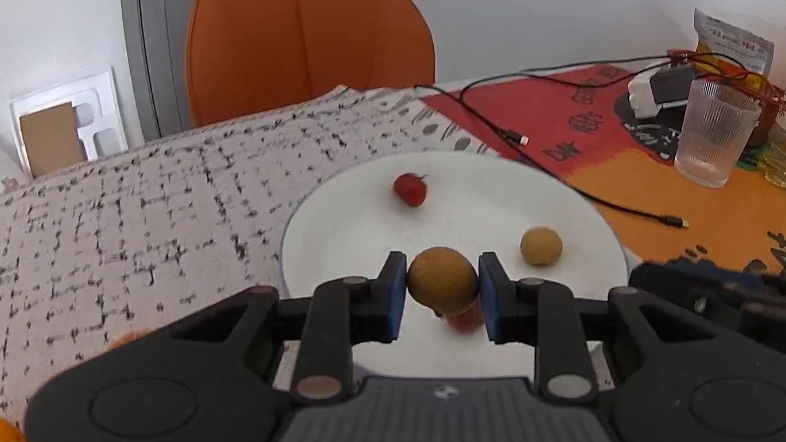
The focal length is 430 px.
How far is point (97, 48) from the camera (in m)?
1.089
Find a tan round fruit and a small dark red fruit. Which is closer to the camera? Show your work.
Tan round fruit: pixel (441, 276), depth ~ 13.4 cm
Small dark red fruit: pixel (409, 188), depth ~ 30.2 cm
Compare the depths: 13.4 < 30.2
Answer: tan round fruit
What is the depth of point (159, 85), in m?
1.299
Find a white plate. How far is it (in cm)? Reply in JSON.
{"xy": [479, 206], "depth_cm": 31.5}
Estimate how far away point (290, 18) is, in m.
0.693
